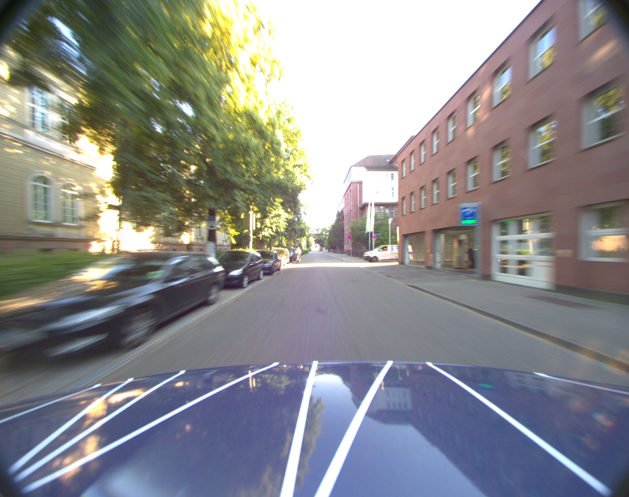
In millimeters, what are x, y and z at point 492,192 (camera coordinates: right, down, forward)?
(7219, -2368, 9010)

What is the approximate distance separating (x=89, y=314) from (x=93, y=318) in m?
0.11

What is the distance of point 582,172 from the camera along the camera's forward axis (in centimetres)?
605

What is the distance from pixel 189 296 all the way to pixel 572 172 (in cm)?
1067

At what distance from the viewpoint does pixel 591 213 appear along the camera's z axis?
602cm

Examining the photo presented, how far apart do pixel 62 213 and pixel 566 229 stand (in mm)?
27975

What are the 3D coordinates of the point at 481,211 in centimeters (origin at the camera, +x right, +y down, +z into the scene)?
(705, -169, 938)

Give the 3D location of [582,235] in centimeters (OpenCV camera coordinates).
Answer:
(733, -43, 608)

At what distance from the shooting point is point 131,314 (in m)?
3.32

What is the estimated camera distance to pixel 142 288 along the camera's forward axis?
155 inches

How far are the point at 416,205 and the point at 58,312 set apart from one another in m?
16.9

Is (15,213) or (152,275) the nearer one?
(152,275)

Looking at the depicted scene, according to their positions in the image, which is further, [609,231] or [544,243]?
[544,243]

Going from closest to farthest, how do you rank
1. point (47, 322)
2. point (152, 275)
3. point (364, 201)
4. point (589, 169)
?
point (47, 322) → point (152, 275) → point (589, 169) → point (364, 201)

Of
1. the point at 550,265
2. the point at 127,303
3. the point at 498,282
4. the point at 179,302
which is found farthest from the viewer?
the point at 498,282

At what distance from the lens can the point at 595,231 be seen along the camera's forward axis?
240 inches

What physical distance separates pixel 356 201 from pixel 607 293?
39597 millimetres

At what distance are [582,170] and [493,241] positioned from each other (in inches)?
139

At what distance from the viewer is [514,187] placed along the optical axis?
26.4 ft

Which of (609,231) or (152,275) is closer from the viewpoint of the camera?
(152,275)

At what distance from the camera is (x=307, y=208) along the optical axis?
1216 inches

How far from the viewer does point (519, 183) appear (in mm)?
7841

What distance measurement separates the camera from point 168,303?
13.8ft
